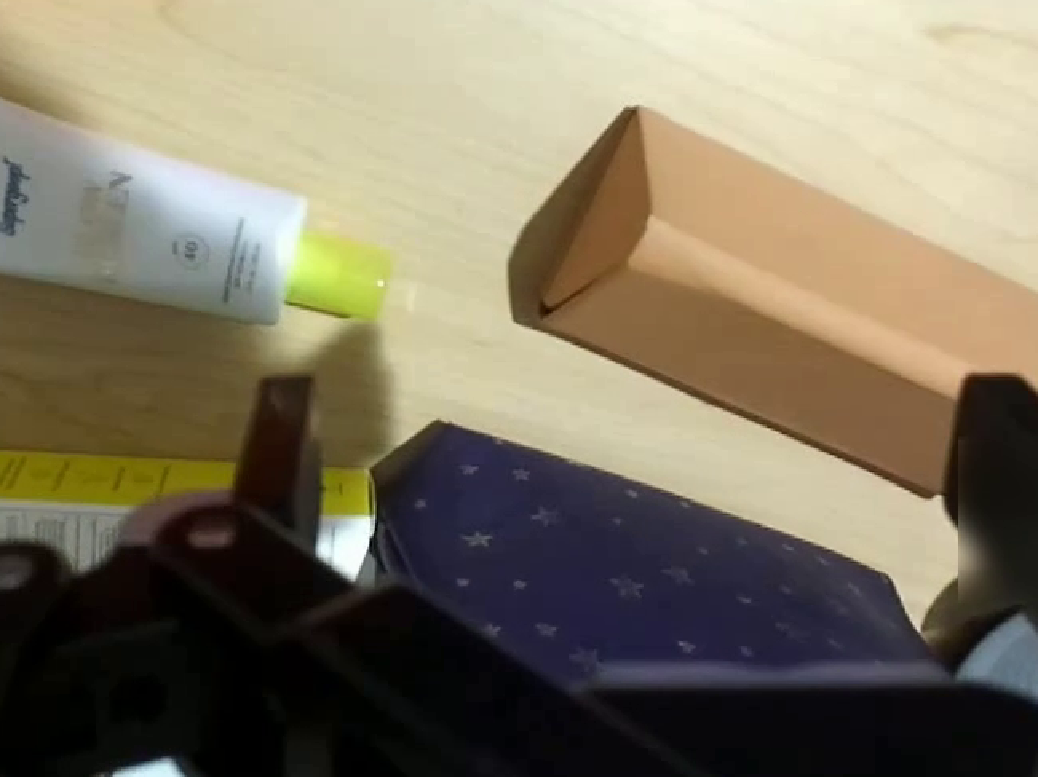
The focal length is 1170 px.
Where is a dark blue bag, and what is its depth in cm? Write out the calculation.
Position in the image: (623, 549)
Endpoints: (378, 510), (861, 663)
Apparent size = sqrt((861 - 378)^2 + (663 - 510)^2) = 507 px
Physical size: about 14.3 cm
Depth = focal length * physical size / apparent size = 1170 * 14.3 / 507 = 33.0 cm
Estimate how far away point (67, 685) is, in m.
0.109
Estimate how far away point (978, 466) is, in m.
0.153
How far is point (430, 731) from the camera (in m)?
0.082
